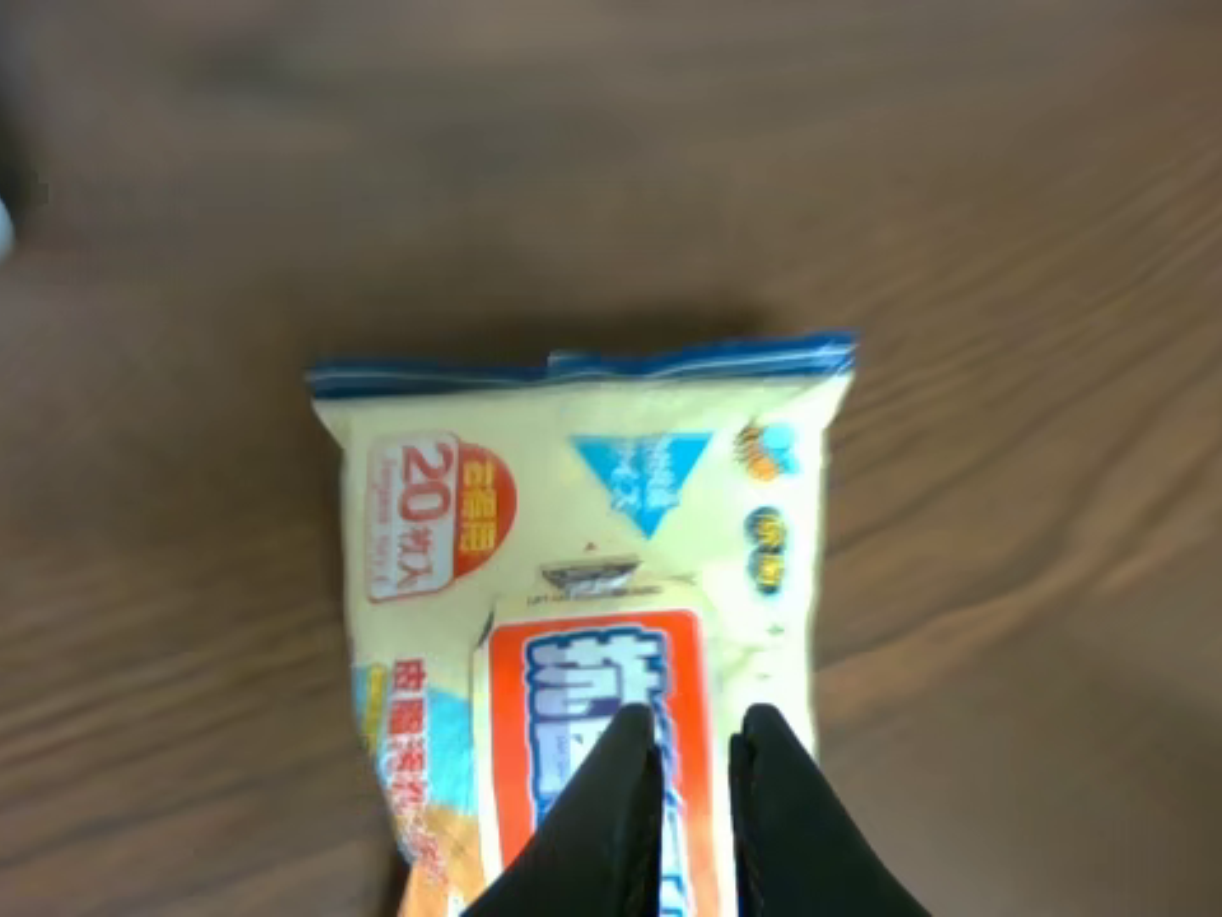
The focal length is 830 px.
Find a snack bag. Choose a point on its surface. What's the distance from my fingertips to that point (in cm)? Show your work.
Where the fingertips would meet: at (679, 753), depth ≈ 9.5 cm
Snack bag: at (584, 495), depth ≈ 17.4 cm
Ahead = object depth - fingertip depth = 17.4 - 9.5 = 7.9 cm
Right of the fingertips ≈ -2.1 cm
Down from the fingertips ≈ -2.6 cm
Total distance = √(ahead² + right² + down²) = √(7.9² + (-2.1)² + (-2.6)²) = 8.6 cm
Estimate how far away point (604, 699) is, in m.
0.16
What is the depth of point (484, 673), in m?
0.16
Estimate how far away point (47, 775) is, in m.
0.18
